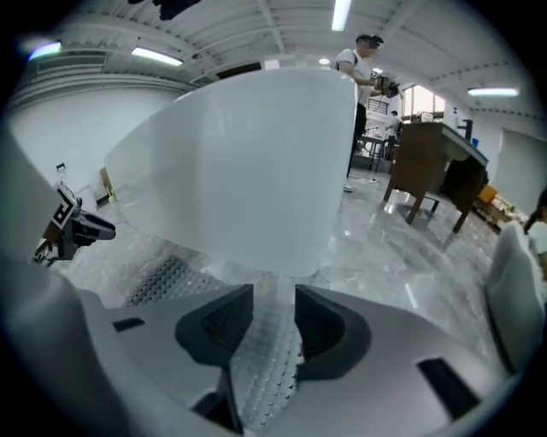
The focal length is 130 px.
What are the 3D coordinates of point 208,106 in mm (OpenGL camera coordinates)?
(-168, 282, -238)

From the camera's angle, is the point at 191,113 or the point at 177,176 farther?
the point at 177,176

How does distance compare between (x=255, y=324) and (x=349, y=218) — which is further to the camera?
(x=349, y=218)

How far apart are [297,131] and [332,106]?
87mm

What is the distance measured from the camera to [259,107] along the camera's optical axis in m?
0.221

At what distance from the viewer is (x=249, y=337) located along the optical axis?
0.264 metres

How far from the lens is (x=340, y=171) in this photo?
0.259 metres

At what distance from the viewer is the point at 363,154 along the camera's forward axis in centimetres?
258.3

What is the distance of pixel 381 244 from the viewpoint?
1.821 feet

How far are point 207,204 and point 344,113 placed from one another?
42.6 centimetres

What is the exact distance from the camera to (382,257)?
48.4 centimetres

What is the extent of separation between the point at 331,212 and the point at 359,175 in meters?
2.205

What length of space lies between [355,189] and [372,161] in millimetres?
2147

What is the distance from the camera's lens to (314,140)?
23.1cm

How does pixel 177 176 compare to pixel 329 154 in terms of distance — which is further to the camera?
pixel 177 176

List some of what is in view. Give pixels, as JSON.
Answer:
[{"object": "person", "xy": [360, 68]}, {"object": "mat", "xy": [261, 359]}, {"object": "brown desk", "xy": [436, 162]}]

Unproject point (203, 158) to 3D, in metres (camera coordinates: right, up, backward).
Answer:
(-0.195, 0.165, -0.305)

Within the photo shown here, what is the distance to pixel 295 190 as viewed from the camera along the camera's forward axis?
0.292 meters
